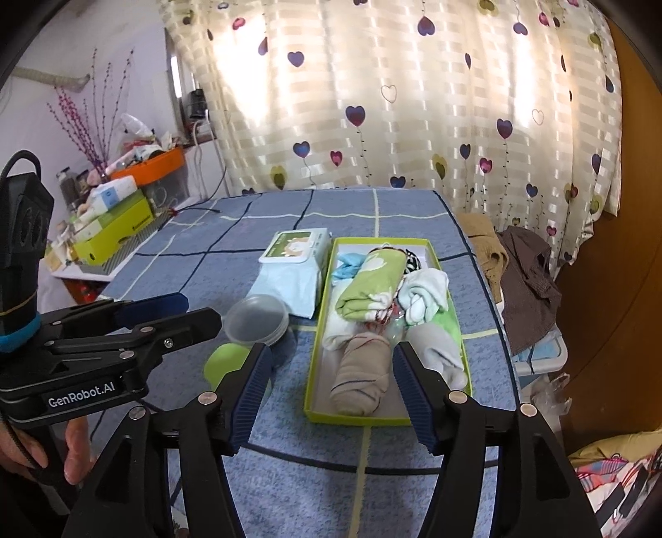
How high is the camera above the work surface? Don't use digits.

Two hundred forty-three millimetres

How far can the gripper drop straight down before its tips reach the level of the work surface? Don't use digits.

One hundred thirty-one millimetres

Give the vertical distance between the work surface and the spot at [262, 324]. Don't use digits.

Fifty-three millimetres

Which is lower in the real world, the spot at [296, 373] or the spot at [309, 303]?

The spot at [296, 373]

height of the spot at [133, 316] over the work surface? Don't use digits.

One hundred forty-six millimetres

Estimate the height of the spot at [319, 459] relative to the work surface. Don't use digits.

Zero millimetres

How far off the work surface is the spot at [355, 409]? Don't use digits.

Thirty millimetres

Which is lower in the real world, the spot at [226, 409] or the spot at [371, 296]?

The spot at [371, 296]

